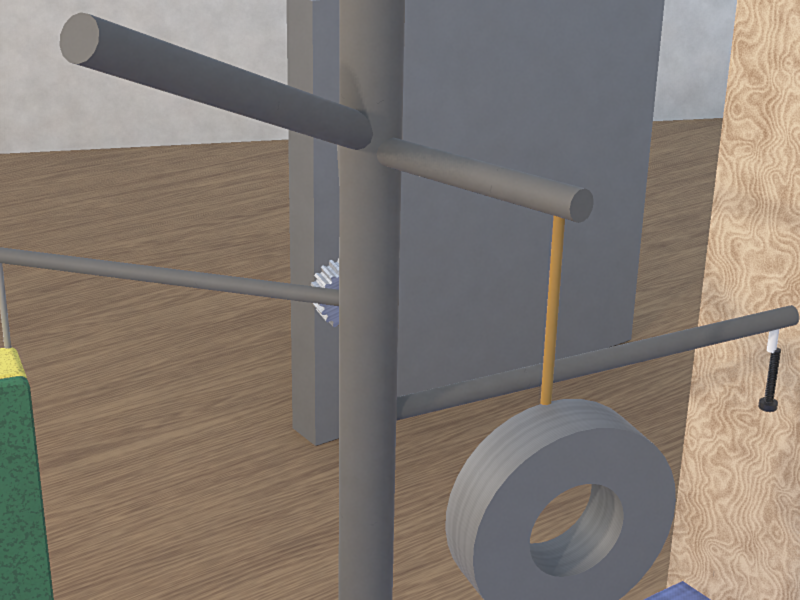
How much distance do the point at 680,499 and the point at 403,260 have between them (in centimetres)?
141.8

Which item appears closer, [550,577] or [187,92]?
[187,92]

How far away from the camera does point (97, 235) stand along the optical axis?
10.104ft

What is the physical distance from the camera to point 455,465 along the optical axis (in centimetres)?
219.8

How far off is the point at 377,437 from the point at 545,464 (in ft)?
0.32

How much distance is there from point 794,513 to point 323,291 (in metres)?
0.39

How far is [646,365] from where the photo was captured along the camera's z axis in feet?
8.33

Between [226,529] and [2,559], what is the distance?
153.1 cm

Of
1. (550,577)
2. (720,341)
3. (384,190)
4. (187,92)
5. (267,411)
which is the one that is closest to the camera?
(187,92)

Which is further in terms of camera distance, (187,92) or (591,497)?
(591,497)

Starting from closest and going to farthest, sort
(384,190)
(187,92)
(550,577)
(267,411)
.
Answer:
(187,92), (550,577), (384,190), (267,411)

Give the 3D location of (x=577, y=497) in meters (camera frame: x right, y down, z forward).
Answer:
(0.275, 0.306, 2.118)

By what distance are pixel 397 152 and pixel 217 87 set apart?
0.08 m

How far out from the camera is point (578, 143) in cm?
235.9

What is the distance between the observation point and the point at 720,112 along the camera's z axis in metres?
4.03

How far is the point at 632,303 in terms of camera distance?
2.60m

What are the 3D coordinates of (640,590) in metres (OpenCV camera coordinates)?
(0.335, 0.405, 1.901)

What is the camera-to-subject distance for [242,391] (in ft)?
7.92

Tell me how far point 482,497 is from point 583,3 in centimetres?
195.8

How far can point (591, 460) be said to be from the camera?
1.306 feet

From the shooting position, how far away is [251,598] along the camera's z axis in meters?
1.87

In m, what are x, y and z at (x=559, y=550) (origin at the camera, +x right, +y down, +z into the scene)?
(0.050, 0.078, 0.425)

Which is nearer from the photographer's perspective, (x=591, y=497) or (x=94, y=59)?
(x=94, y=59)
